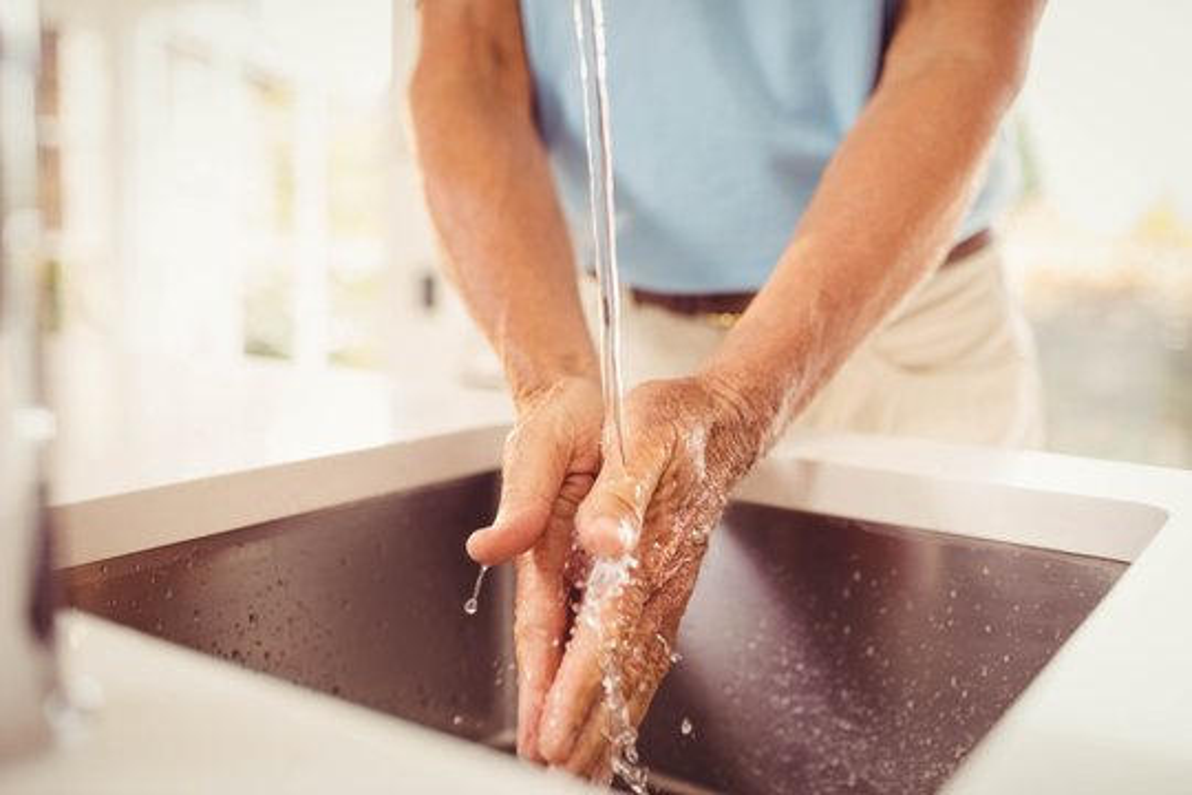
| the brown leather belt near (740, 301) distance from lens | 1.30 m |
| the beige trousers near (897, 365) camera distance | 1.33 m |
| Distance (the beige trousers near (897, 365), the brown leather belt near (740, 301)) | 0.14 m |
